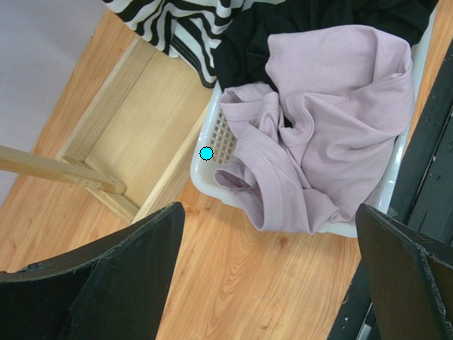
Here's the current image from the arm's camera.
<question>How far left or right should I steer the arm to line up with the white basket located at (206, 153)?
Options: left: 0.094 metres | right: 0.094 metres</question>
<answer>left: 0.094 metres</answer>
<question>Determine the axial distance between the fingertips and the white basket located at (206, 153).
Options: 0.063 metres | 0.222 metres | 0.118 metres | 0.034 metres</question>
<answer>0.222 metres</answer>
